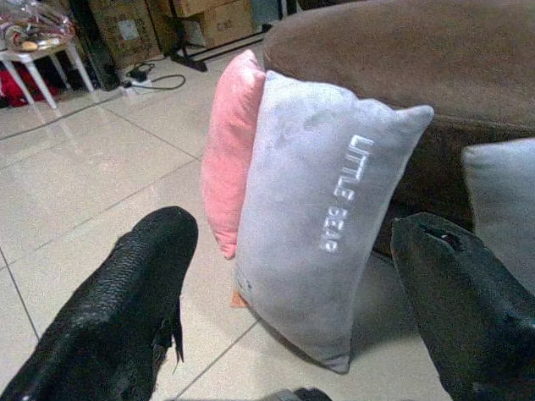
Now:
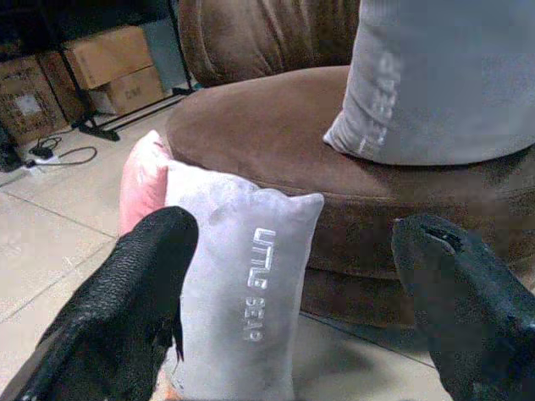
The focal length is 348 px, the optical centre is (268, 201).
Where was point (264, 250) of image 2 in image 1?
[358, 160]
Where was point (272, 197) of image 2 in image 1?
[375, 106]
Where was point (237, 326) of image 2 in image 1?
[315, 233]
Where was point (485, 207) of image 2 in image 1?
out of view
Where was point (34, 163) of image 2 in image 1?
[130, 84]
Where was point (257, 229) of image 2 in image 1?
[355, 137]
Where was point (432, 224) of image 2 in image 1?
on the gripper
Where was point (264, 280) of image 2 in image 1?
[351, 191]
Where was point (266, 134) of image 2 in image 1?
[373, 49]
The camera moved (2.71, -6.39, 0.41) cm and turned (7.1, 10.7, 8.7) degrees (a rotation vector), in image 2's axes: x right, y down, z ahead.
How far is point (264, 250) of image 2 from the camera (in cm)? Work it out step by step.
In image 1: (358, 160)
Lens distortion: small
With the camera's turn undone = (358, 160) rotated by (-7.1, -10.7, -8.7) degrees = (287, 196)
Shift in y = 196 - 250 = -54 px
Pixels from centre = 196 - 201 = -5 px
Depth = (focal length * move down - pixels from centre * move ahead) / shift = (348 * (-6.39) - (-5) * 0.41) / (-54) = (-2223.72 - (-2.05)) / (-54) = -2221.67 / (-54) = 41.1 cm
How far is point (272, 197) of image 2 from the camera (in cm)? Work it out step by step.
In image 1: (375, 106)
Lens distortion: small
With the camera's turn undone = (375, 106) rotated by (-7.1, -10.7, -8.7) degrees = (294, 144)
Shift in y = 144 - 197 = -53 px
Pixels from centre = 144 - 201 = -57 px
Depth = (focal length * move down - pixels from centre * move ahead) / shift = (348 * (-6.39) - (-57) * 0.41) / (-53) = (-2223.72 - (-23.37)) / (-53) = -2200.35 / (-53) = 41.5 cm
